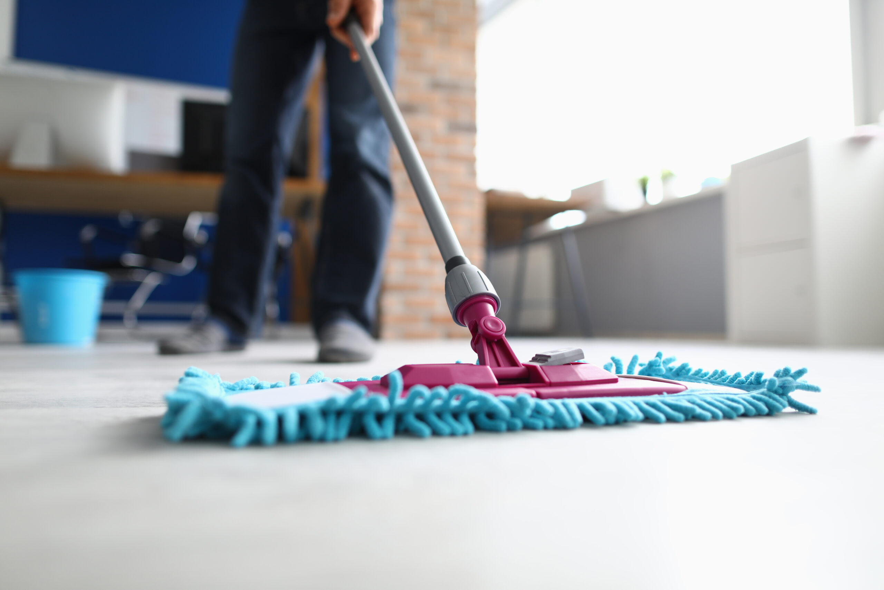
Question: Estimate, in the real 3D scene, the distance from the office chair at (147, 254) to the surface at (637, 273).
A. 3.2 meters
B. 2.3 meters
Answer: B.

Question: Looking at this photo, what's the depth of the gray telescopic mop handle at (423, 186)?
A. 1.0 meters
B. 0.4 meters
Answer: A.

Question: How far away from the viewer does the surface at (863, 247) sit?
A. 4.3 meters
B. 2.3 meters
Answer: B.

